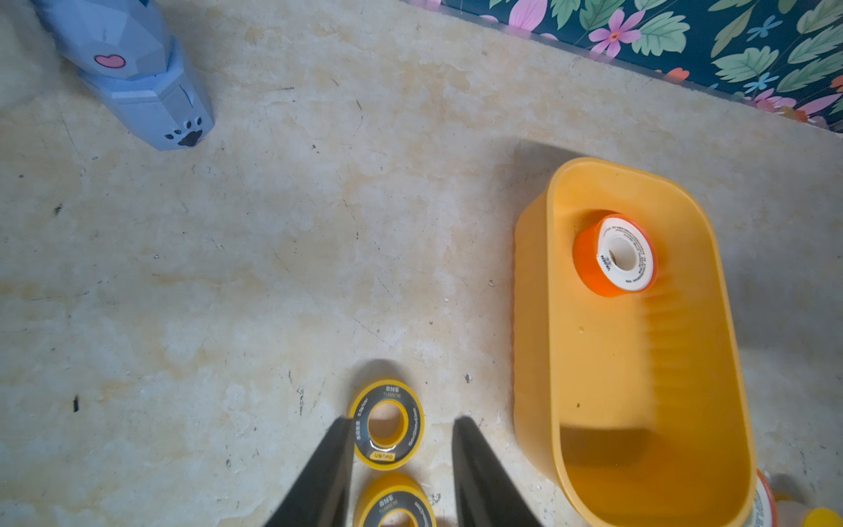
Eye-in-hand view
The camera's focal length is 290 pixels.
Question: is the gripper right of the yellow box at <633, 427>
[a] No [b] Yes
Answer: a

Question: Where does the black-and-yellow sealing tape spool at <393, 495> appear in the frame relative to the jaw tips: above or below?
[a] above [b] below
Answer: b

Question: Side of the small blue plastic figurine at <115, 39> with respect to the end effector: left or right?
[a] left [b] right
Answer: a

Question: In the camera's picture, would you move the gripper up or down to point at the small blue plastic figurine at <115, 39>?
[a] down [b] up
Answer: b

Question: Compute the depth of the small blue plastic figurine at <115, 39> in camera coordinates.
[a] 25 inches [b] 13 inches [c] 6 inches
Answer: c

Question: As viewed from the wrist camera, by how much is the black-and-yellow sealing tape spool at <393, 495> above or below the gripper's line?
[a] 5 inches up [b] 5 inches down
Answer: b

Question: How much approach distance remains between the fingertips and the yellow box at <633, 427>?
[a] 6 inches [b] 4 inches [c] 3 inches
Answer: b

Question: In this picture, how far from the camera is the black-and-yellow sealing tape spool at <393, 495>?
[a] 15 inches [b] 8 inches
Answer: b

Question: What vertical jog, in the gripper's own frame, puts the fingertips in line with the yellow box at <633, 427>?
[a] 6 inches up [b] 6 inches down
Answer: b

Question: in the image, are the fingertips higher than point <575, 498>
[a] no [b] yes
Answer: b

